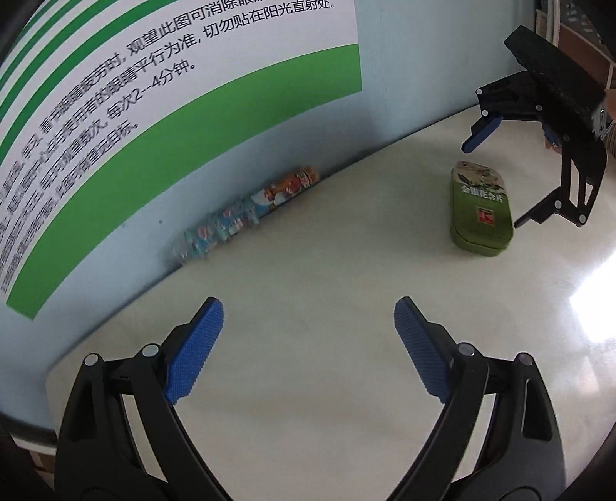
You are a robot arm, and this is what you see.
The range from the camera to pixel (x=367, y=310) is sixteen centimetres.
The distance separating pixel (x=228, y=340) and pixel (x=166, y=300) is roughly eight centimetres.
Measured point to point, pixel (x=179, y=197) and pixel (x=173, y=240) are five centimetres apart.
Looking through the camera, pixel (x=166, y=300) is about twenty centimetres away.
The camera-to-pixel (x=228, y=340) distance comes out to seventeen centimetres.
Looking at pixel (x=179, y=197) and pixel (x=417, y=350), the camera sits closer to pixel (x=417, y=350).
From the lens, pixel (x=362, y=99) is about twenty centimetres away.
